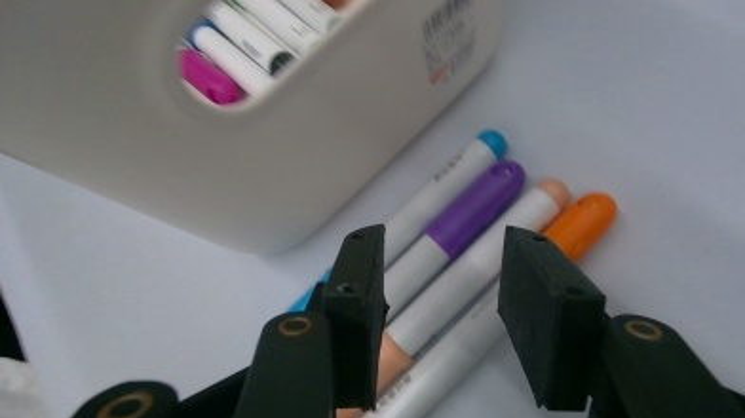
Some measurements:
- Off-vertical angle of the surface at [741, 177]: 90 deg
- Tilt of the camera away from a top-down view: 29 deg
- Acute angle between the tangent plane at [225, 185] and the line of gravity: 4 deg
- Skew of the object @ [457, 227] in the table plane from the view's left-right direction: 42 deg
